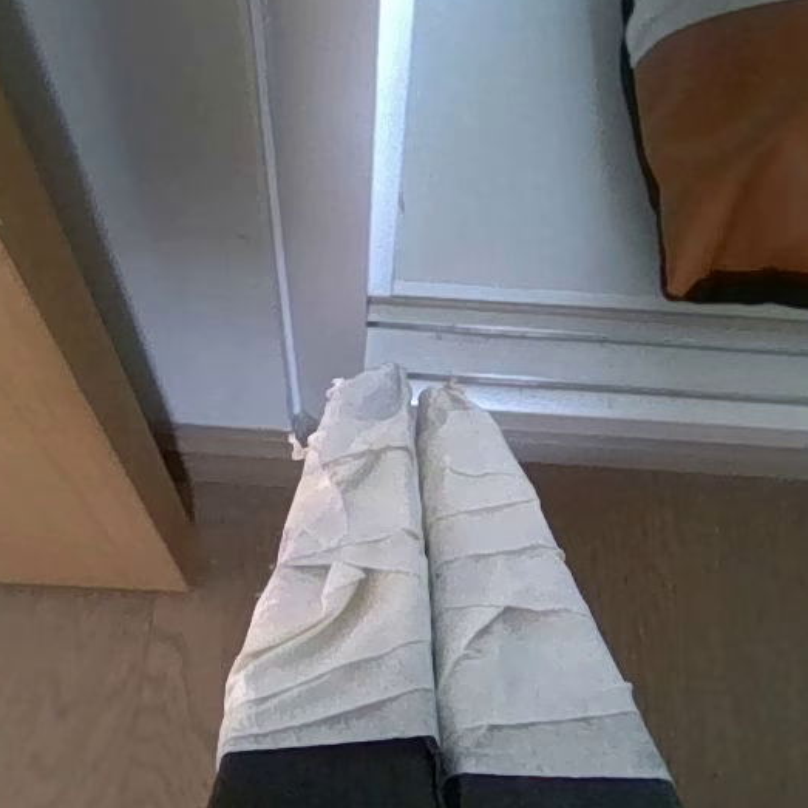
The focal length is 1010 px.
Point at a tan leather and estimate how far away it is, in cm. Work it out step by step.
Position in the image: (782, 91)
Opposite edges: (774, 4), (804, 274)
Apparent size = √((804 - 774)² + (274 - 4)²) = 272 px
Physical size ≈ 19.6 cm
Depth = focal length × physical size / apparent size = 1010 × 19.6 / 272 = 72.8 cm
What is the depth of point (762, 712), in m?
0.716
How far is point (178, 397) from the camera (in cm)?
68.9
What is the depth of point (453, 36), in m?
0.860
